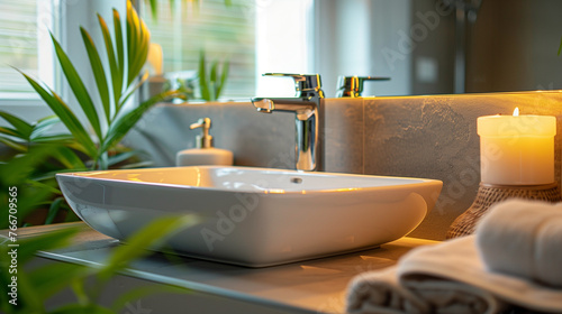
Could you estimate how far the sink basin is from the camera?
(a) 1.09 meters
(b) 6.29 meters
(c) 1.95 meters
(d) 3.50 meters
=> a
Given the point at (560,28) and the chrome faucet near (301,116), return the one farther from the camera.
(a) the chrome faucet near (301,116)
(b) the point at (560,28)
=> a
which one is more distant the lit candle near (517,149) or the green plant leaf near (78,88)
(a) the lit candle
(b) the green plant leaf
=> b
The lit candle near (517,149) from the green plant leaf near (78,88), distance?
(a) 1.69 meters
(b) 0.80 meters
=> b
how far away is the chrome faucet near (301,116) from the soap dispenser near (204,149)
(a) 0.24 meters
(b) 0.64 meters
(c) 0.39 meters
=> a
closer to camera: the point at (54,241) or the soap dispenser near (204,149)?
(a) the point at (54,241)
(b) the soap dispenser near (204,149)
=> a
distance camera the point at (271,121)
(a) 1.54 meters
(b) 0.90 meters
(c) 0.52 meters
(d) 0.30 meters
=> a
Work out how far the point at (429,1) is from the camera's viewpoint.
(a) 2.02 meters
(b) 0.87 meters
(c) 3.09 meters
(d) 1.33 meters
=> d
